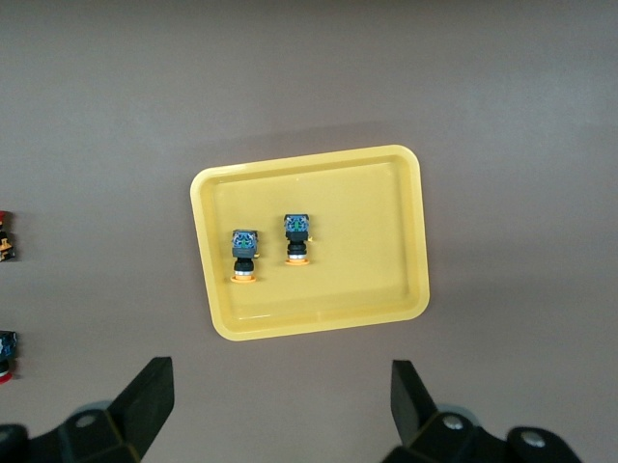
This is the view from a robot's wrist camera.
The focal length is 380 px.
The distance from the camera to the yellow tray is 590 mm.
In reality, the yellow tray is 334 mm wide.
